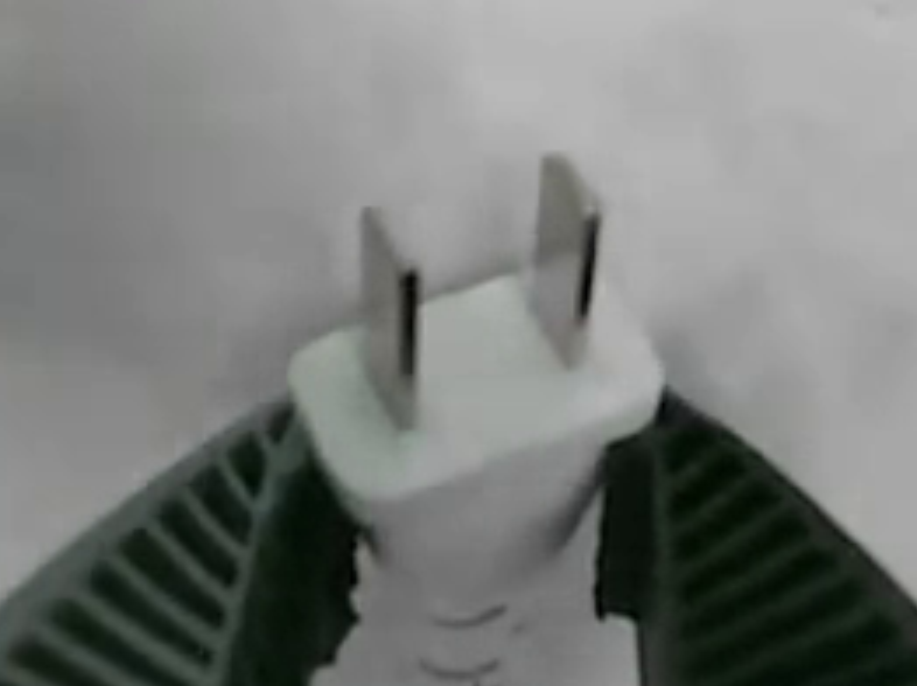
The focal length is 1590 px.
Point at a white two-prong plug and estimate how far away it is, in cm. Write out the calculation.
Position in the image: (463, 411)
Edge pixels: (345, 497), (659, 368)
Apparent size = sqrt((659 - 345)^2 + (497 - 368)^2) = 339 px
Actual size: about 2.6 cm
Distance = focal length * actual size / apparent size = 1590 * 2.6 / 339 = 12.2 cm
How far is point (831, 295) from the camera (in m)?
0.142
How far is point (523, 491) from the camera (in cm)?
11.9
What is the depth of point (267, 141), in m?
0.135
